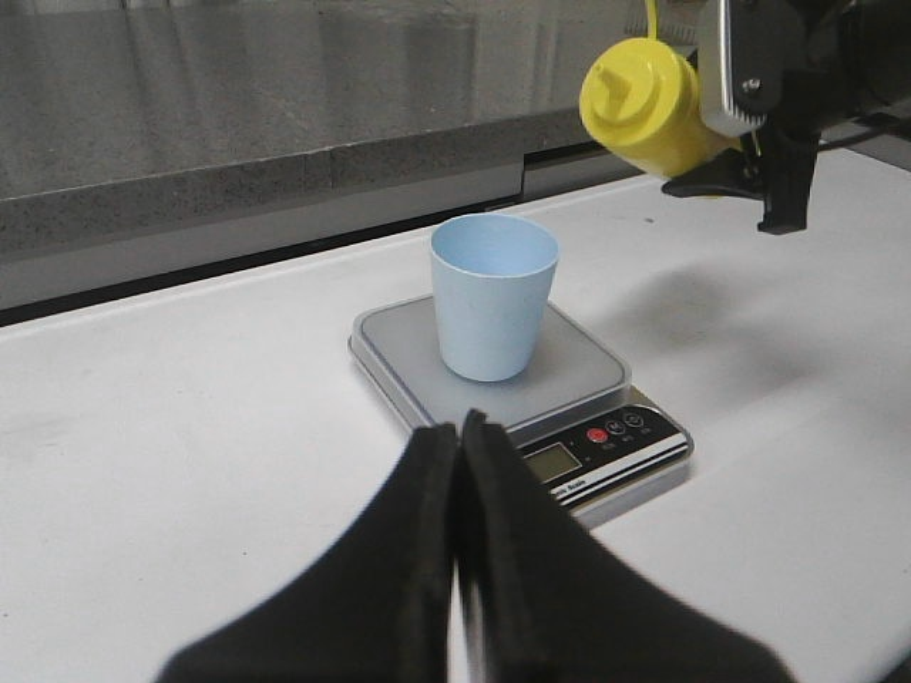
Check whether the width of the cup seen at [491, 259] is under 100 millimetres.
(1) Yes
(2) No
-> 1
